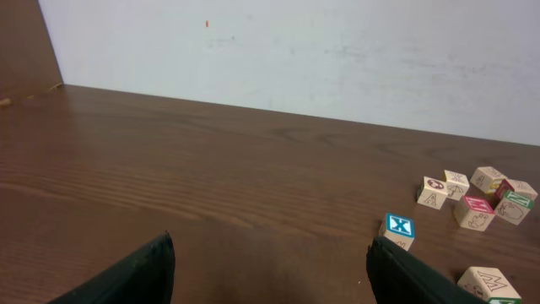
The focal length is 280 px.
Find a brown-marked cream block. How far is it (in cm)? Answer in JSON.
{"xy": [432, 194], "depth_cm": 37.0}
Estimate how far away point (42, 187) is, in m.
0.347
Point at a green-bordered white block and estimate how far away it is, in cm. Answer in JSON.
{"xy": [515, 206], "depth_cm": 36.2}
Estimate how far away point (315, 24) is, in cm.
52.3
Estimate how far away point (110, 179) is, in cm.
37.2
